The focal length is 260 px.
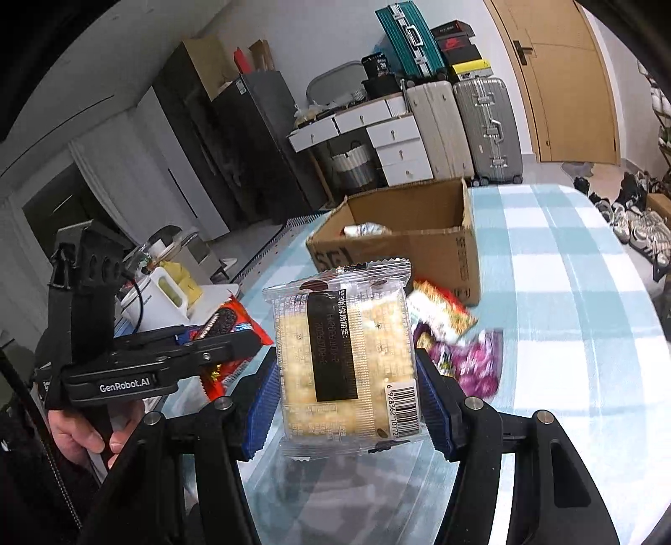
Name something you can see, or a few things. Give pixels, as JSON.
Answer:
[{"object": "clear cracker pack", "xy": [344, 361]}]

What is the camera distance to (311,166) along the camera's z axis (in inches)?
89.53

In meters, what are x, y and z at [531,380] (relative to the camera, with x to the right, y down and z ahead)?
(0.168, 0.081, 0.179)

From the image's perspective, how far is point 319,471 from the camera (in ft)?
0.64

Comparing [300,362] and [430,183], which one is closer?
[300,362]

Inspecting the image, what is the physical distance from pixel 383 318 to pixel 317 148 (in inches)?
95.30

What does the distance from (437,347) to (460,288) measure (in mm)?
103

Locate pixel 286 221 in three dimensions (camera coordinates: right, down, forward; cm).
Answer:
(-64.5, -75.2, 264.5)

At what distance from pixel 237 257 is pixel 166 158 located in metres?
2.01

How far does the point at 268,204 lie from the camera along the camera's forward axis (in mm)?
2597

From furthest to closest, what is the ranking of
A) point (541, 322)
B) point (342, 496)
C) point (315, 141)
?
point (315, 141), point (541, 322), point (342, 496)

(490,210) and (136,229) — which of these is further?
(136,229)

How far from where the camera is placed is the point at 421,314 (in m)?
0.23

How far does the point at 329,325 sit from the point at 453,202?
0.34 meters

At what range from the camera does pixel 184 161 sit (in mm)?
2503

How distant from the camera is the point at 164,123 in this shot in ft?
7.01

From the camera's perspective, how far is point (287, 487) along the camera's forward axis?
0.618ft

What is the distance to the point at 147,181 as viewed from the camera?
8.318 ft
